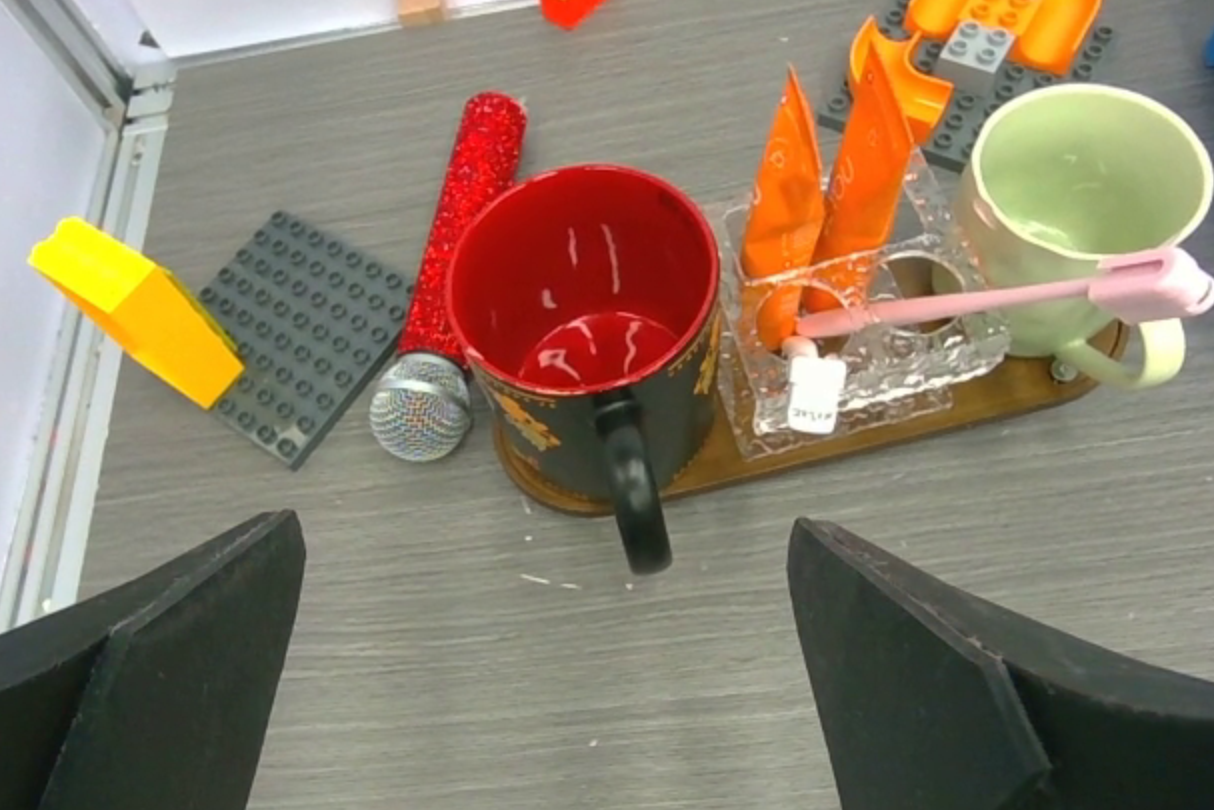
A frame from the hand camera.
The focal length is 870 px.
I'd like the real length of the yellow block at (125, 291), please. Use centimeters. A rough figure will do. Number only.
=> 11
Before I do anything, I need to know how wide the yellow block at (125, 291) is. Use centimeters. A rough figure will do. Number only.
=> 4
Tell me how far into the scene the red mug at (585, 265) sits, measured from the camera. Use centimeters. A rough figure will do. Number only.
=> 39
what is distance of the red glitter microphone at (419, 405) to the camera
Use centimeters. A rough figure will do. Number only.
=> 42
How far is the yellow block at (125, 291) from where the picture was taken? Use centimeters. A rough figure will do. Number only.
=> 40
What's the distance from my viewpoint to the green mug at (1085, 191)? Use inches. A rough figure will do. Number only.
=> 15
